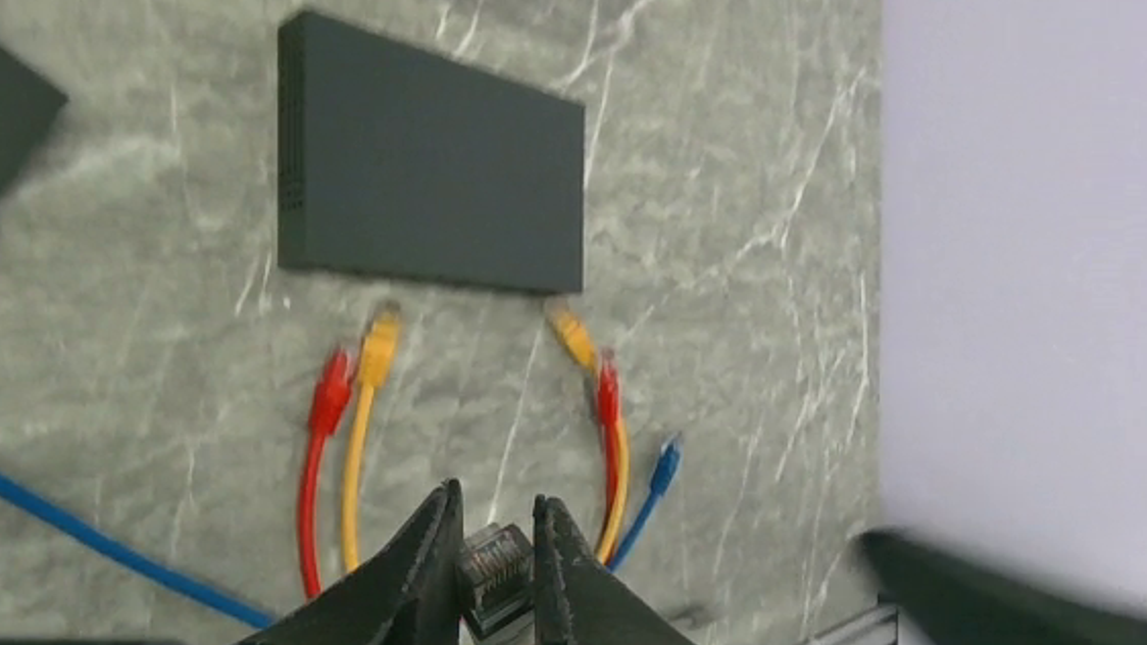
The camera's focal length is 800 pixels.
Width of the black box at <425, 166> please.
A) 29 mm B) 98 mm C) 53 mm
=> B
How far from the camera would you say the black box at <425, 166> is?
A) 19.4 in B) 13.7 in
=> B
